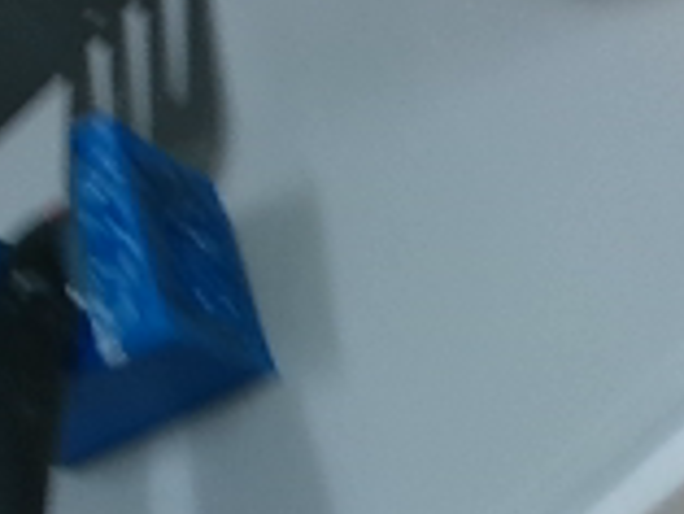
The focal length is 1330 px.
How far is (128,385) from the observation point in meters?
0.22

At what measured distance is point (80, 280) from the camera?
218 mm

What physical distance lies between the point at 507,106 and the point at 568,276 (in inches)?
1.62

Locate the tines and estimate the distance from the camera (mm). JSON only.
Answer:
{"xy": [154, 50], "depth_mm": 314}

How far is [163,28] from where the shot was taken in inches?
12.51

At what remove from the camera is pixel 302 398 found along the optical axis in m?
0.24

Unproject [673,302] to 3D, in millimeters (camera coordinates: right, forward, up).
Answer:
(52, 210, -7)

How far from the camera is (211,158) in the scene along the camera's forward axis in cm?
28.2

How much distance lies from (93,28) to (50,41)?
197mm

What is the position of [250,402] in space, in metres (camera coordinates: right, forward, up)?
(-0.017, 0.243, -0.027)

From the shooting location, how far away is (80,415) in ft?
0.76

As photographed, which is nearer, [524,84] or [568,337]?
[568,337]

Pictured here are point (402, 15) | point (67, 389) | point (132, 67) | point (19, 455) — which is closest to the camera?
point (19, 455)

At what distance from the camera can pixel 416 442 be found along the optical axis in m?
0.22

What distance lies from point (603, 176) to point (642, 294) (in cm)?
2.5

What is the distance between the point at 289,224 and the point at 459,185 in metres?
0.04

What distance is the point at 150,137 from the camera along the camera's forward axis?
0.976 ft

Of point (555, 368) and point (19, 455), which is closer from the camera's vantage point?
point (19, 455)

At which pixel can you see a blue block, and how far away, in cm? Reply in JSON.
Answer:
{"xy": [141, 285], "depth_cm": 21.5}
